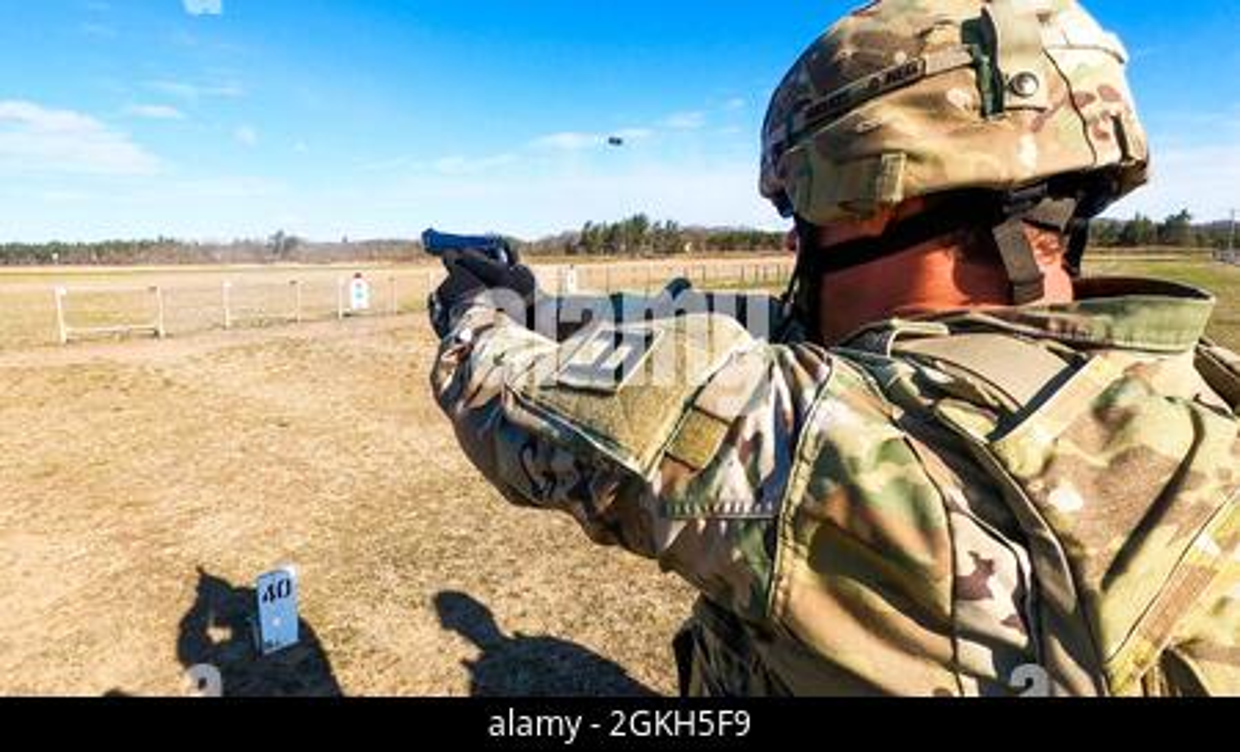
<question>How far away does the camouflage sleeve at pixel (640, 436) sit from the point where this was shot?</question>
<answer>79.2cm</answer>
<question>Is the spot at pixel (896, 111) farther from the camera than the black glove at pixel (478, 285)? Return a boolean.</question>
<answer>false</answer>
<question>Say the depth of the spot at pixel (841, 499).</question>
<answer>75.3cm</answer>
